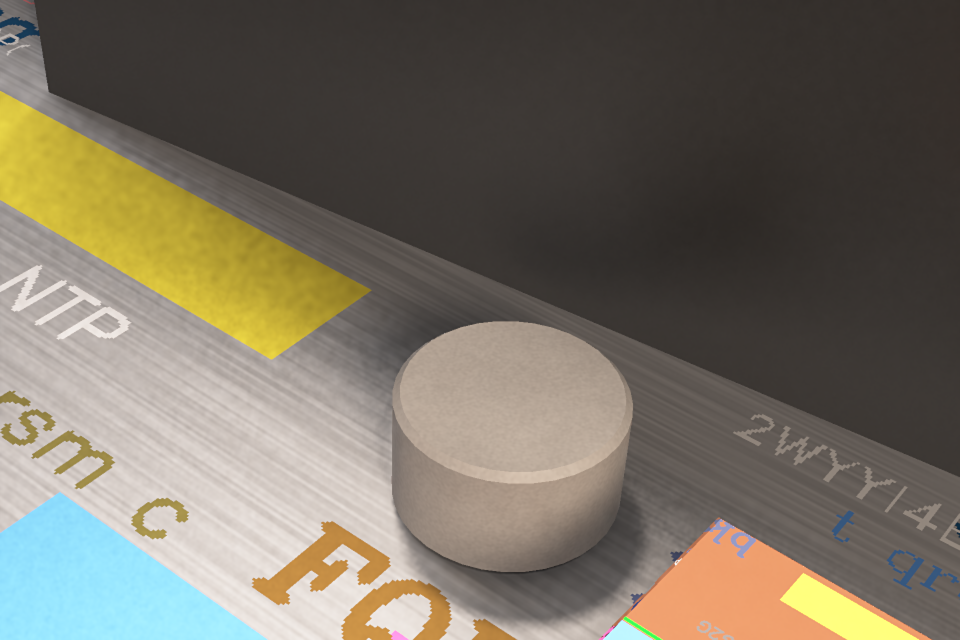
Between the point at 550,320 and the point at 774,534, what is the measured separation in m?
0.071

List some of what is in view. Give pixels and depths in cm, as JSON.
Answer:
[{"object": "cylinder", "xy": [509, 445], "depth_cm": 25.0}]

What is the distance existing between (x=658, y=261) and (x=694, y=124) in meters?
0.033

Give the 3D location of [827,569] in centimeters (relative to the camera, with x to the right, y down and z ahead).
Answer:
(6.2, 4.4, 26.4)

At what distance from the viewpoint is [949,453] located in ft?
0.927

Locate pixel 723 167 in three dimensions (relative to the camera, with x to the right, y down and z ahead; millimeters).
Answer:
(45, -28, 277)

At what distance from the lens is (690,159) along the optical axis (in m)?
0.280

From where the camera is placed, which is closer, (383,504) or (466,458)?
(466,458)

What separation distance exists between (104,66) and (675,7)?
160 millimetres

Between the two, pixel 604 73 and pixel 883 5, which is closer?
pixel 883 5

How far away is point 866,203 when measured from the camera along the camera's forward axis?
264 mm

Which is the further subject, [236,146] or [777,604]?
[236,146]

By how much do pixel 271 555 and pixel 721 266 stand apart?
102mm

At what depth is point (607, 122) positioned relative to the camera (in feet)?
0.940

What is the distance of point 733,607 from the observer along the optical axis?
0.208 metres

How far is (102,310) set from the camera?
0.312 meters

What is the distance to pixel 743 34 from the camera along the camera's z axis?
0.260 metres

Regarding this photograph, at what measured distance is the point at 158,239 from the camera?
333 millimetres
